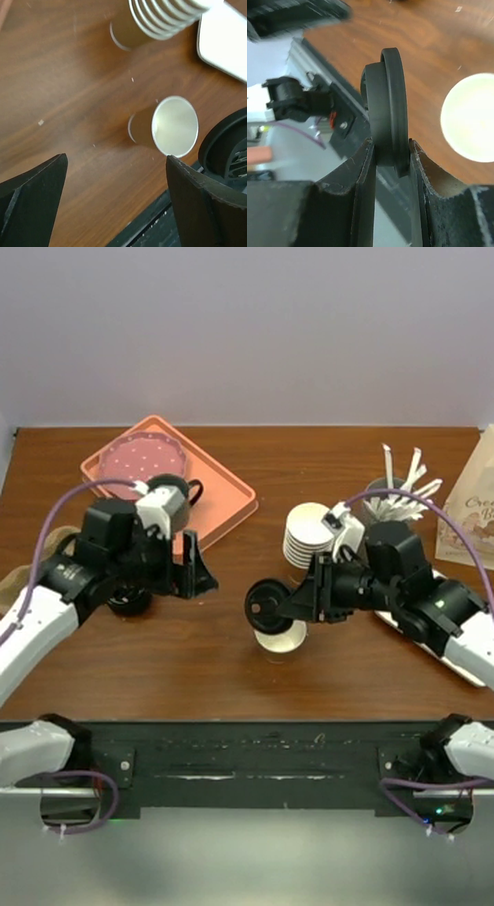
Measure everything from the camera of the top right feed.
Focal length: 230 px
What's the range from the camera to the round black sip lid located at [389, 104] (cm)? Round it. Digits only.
12

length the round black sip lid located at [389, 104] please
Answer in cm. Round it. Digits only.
6

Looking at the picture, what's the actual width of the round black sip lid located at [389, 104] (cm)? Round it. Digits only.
2

